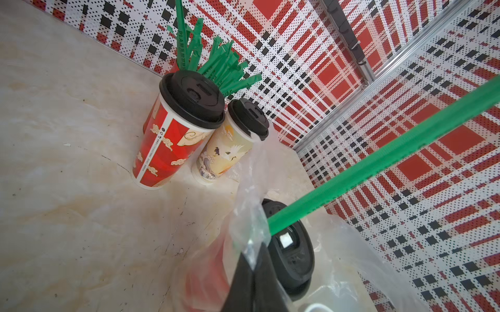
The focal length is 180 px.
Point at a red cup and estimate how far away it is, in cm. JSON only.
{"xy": [186, 114], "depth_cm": 20.0}
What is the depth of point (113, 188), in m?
0.261
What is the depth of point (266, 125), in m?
0.314
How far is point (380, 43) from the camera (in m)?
0.675
